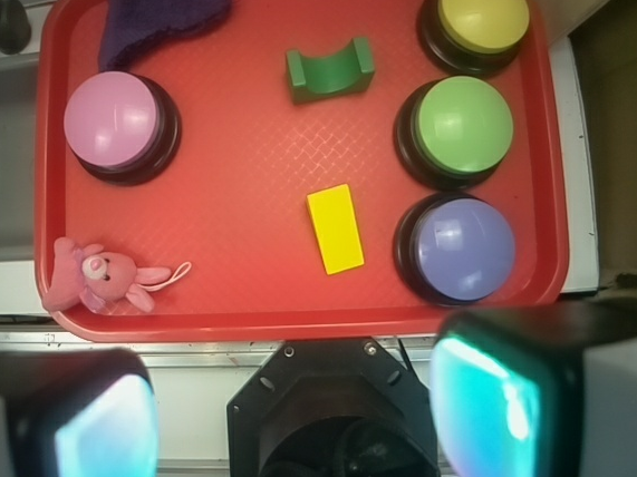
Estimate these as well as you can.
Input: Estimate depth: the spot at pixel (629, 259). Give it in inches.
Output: 11.8in from the camera.
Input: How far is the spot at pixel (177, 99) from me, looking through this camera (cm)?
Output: It's about 28.8cm away.
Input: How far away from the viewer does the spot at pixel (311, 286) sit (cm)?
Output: About 28.7cm.
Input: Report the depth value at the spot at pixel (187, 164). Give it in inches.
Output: Depth: 11.2in.
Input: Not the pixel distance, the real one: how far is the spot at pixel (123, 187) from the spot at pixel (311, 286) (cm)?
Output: Close to 16.8cm.
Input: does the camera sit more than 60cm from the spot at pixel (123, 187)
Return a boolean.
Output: False
